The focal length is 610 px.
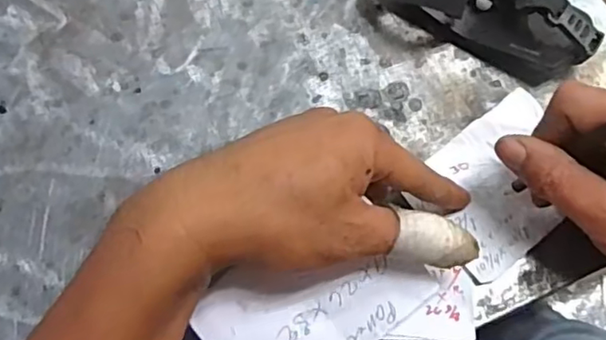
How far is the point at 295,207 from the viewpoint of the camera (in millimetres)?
262

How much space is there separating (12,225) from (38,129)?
0.06m

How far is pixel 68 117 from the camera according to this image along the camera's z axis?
38.2cm

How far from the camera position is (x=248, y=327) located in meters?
0.31

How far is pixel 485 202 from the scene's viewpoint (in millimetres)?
343

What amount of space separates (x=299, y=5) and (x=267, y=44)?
35mm

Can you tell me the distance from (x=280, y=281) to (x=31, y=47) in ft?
0.76

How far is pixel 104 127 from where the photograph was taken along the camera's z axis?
37.8 cm

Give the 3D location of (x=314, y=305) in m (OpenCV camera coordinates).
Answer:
(0.007, 0.066, 0.314)

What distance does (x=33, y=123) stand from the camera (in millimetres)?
383

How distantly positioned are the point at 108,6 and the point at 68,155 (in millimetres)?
103

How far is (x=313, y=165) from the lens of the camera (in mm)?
267

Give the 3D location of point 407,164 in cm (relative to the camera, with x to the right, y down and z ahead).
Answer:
(5.3, -0.4, 30.2)

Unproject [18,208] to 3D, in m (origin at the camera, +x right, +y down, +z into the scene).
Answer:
(-0.164, 0.020, 0.370)

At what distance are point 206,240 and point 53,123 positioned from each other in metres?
0.18

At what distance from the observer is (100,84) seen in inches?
15.20

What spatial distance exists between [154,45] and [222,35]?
44 mm

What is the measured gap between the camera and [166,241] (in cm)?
24.7
